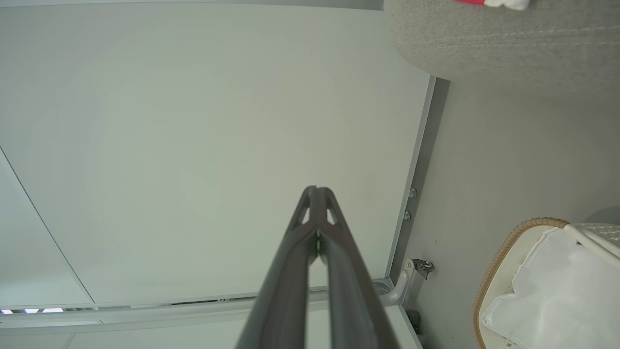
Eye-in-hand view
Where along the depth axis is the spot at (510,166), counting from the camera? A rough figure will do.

~0.50 meters

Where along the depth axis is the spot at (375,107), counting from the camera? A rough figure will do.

~0.65 meters

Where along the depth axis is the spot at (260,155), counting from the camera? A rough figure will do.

~0.68 meters

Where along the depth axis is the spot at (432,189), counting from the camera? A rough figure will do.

~0.76 meters

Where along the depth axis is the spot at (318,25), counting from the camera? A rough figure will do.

~0.55 meters

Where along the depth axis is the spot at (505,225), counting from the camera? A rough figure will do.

~0.51 meters

